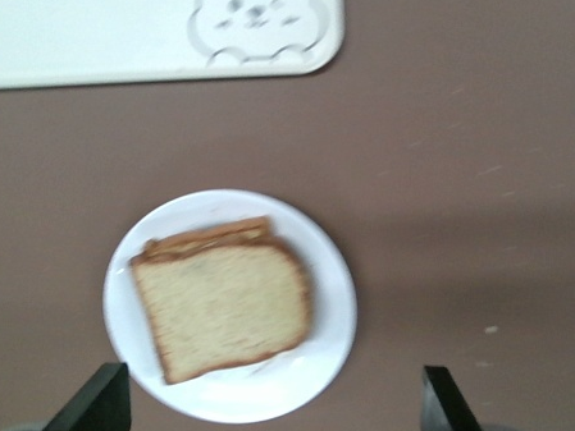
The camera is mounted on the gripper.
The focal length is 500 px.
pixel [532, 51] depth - 404 mm
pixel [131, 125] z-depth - 459 mm
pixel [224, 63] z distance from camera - 431 mm
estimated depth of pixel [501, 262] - 449 mm
